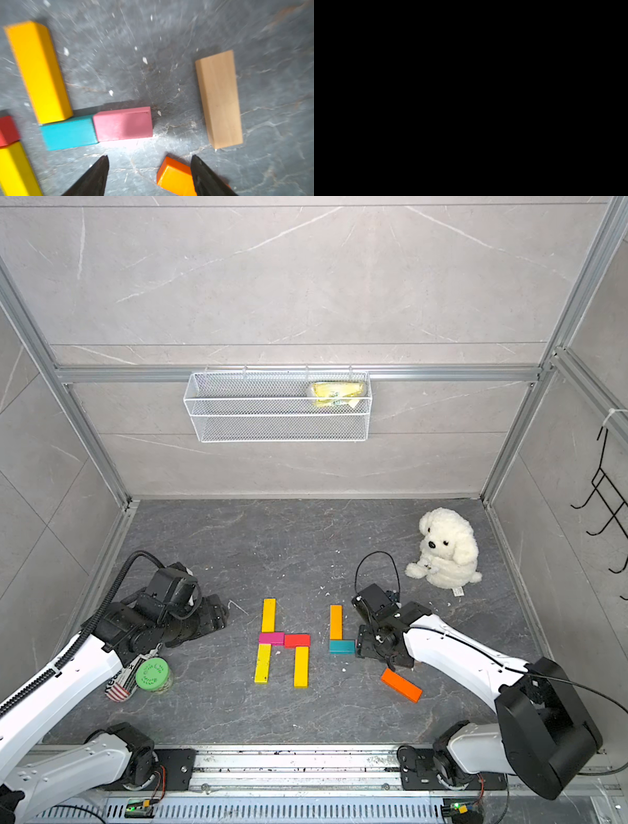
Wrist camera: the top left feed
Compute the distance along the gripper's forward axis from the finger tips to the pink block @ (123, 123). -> Approximately 2.9 centimeters
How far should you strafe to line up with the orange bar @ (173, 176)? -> Right 2.4 centimeters
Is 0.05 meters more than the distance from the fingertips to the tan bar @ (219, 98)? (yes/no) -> No
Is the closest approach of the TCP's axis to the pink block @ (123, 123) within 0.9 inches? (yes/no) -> No
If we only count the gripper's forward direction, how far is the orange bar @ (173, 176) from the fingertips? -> Approximately 1.4 centimeters
